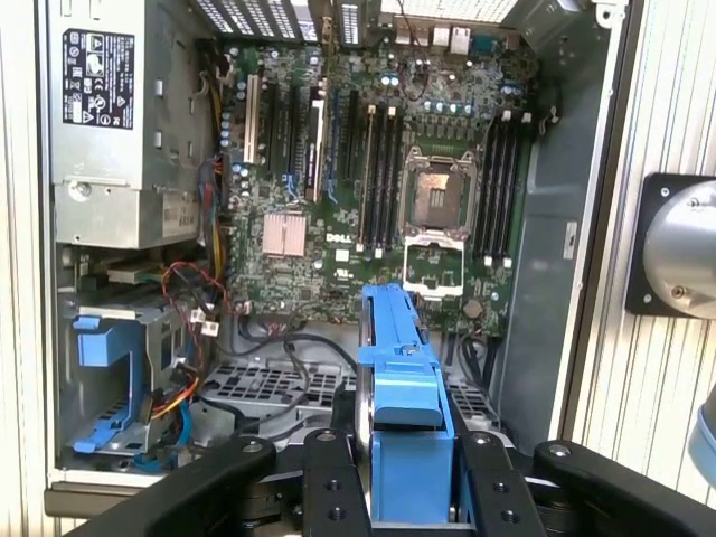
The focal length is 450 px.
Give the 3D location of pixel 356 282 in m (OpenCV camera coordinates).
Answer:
(-0.001, 0.009, 0.487)

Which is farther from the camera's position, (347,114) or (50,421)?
(347,114)

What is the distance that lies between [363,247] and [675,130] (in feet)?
1.227

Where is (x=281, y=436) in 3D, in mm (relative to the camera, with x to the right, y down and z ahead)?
(-72, 153, 417)

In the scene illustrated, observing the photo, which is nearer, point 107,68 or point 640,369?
point 107,68

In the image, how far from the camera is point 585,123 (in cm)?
34.8

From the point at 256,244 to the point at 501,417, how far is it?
330 millimetres

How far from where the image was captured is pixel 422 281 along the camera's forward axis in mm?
485

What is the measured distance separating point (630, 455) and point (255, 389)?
0.463 meters

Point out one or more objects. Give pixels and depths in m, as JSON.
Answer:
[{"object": "green motherboard", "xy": [380, 168], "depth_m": 0.465}, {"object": "disk", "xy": [403, 437], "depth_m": 0.112}]

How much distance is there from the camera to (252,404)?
1.383 ft

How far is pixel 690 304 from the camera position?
476mm

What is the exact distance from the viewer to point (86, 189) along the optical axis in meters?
0.326

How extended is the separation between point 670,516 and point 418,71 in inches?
17.49

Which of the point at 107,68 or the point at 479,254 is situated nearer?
the point at 107,68

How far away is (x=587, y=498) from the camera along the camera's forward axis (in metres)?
0.103

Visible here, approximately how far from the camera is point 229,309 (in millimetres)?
488

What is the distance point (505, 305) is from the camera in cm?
49.2
